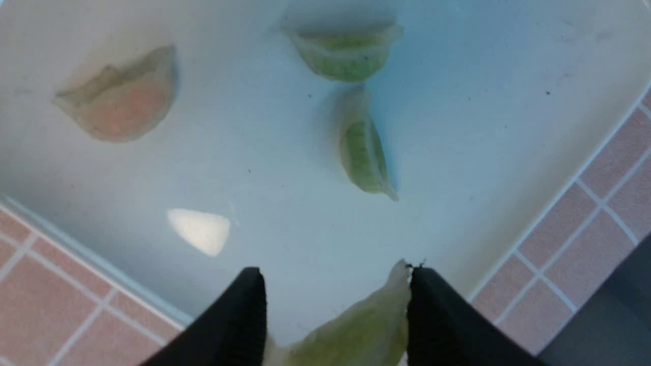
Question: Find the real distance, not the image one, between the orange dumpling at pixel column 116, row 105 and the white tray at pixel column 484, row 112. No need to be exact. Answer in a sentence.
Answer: In the real scene, the orange dumpling at pixel column 116, row 105 and the white tray at pixel column 484, row 112 are separated by 159mm, point to point.

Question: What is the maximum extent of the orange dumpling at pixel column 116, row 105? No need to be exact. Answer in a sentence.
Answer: Measured along its longest side, the orange dumpling at pixel column 116, row 105 is about 41mm.

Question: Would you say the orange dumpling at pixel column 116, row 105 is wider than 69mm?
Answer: No

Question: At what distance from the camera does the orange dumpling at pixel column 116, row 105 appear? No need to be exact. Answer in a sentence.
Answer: From the viewpoint of this photo, the orange dumpling at pixel column 116, row 105 is 179mm away.

